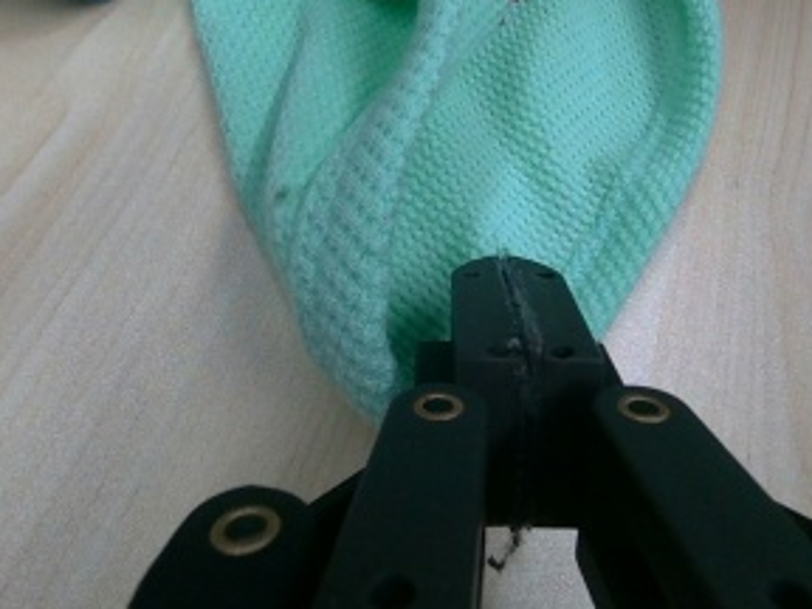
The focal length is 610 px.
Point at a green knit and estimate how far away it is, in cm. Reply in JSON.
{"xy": [466, 74], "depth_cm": 12.2}
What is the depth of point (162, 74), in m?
0.125
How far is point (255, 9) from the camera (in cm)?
11.7
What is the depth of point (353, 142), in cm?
9.7
